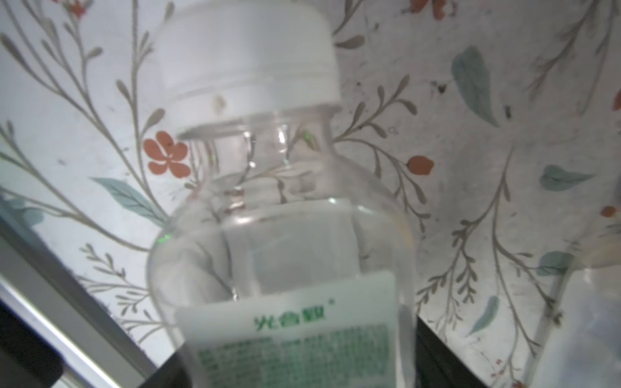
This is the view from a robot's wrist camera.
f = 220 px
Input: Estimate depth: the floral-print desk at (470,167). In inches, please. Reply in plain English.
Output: Along the camera's viewing axis, the floral-print desk at (470,167) is 3.7 inches out.
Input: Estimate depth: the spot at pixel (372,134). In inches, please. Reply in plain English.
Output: Along the camera's viewing axis, the spot at pixel (372,134) is 3.4 inches out.
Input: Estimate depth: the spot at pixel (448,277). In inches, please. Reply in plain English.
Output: Along the camera's viewing axis, the spot at pixel (448,277) is 4.3 inches out.
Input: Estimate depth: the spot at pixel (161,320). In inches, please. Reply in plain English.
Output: Along the camera's viewing axis, the spot at pixel (161,320) is 3.9 inches out.
